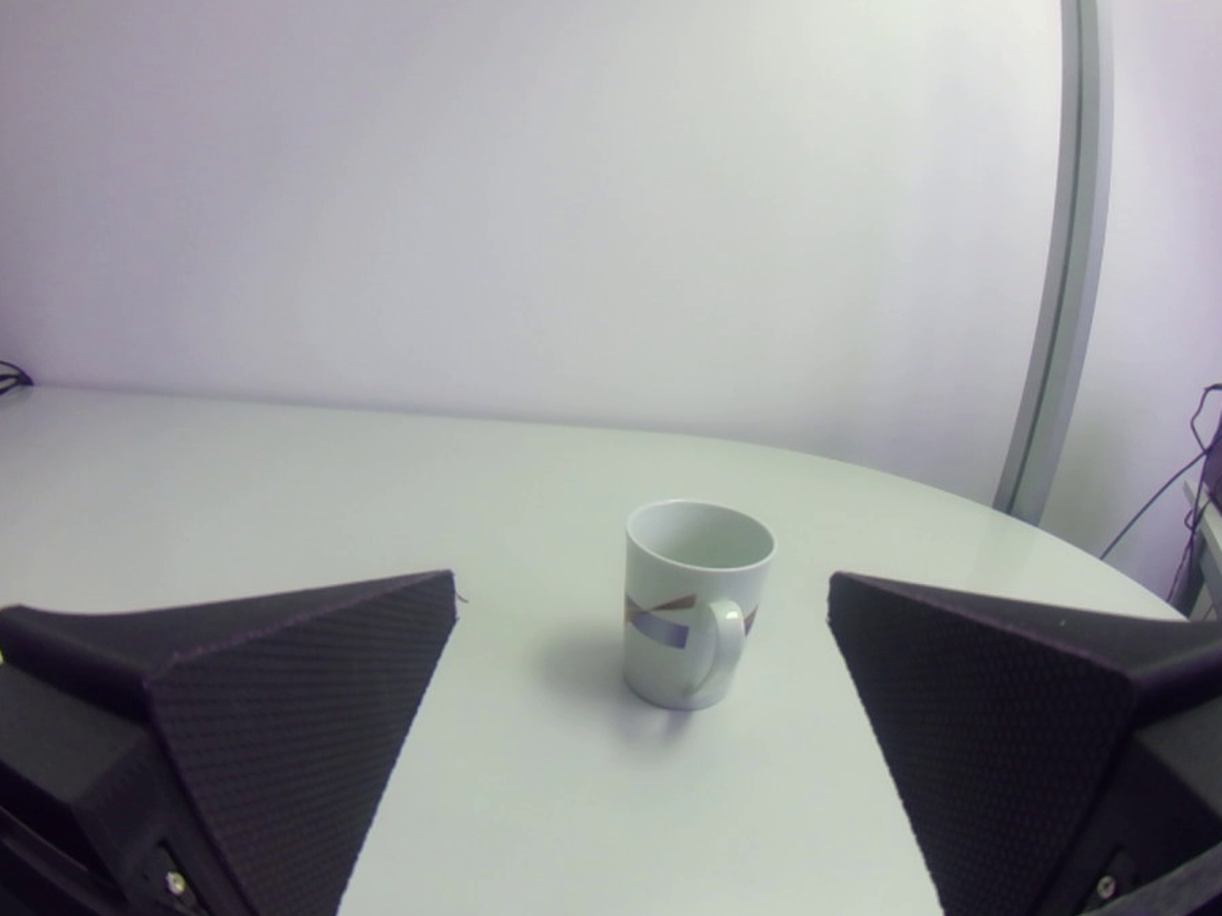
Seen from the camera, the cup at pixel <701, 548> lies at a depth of 0.36 m.
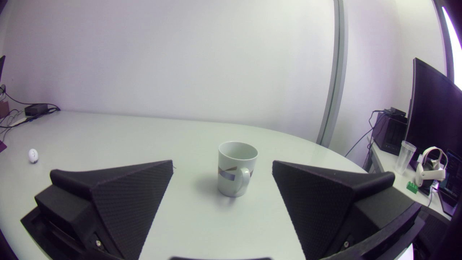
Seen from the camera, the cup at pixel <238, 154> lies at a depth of 0.36 m.
